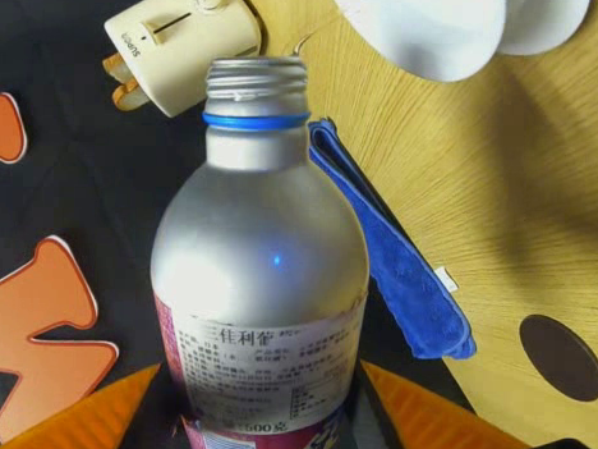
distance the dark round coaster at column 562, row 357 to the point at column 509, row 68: 23.2 centimeters
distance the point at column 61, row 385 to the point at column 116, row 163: 35.8 centimeters
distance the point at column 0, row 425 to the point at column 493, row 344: 64.2 centimeters
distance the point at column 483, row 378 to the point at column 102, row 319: 47.0 centimeters
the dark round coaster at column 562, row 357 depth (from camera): 24.2 centimeters
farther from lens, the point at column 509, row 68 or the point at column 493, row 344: the point at column 493, row 344
